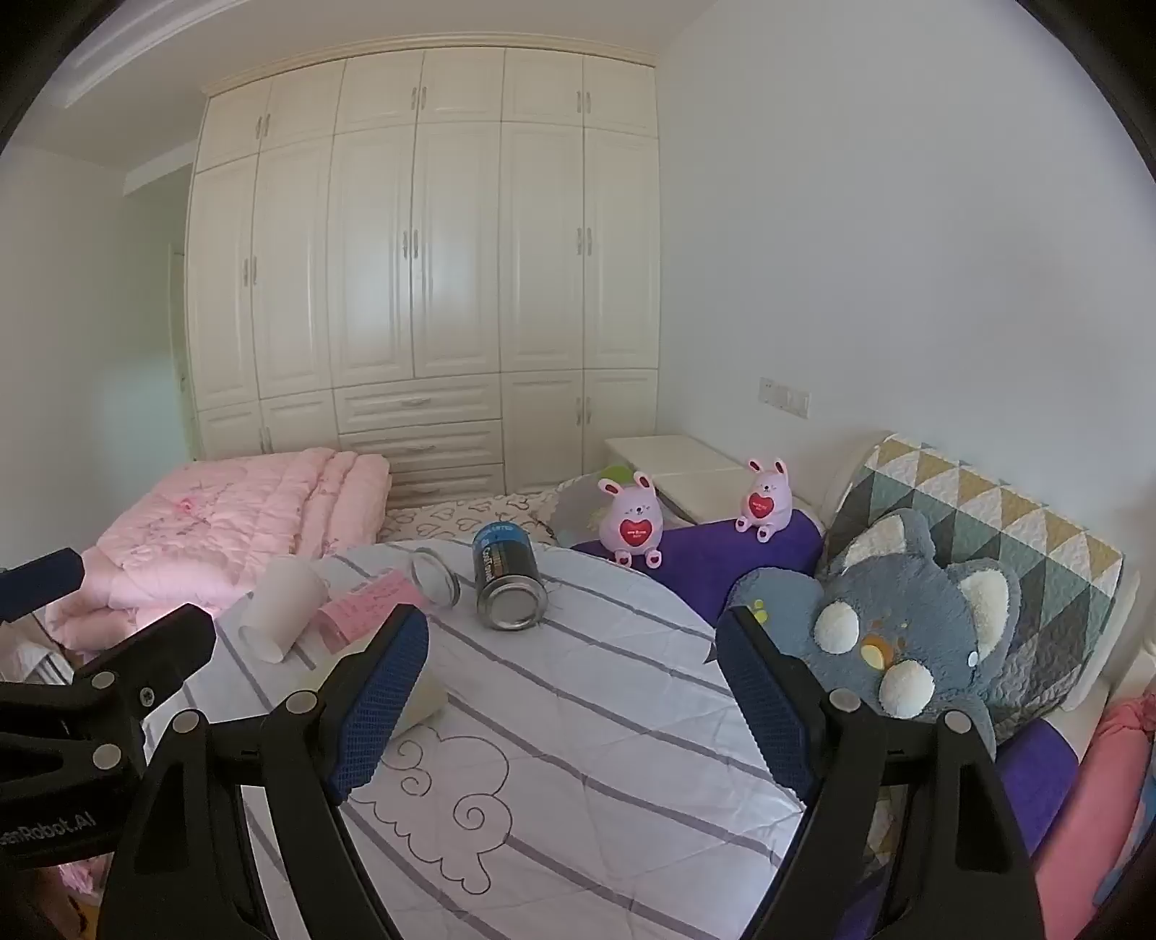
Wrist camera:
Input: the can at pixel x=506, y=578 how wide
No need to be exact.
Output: about 6 cm
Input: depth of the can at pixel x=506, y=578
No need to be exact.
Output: about 38 cm
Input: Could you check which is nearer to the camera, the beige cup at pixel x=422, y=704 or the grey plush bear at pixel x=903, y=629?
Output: the beige cup
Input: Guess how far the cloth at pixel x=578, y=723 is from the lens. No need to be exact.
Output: about 30 cm
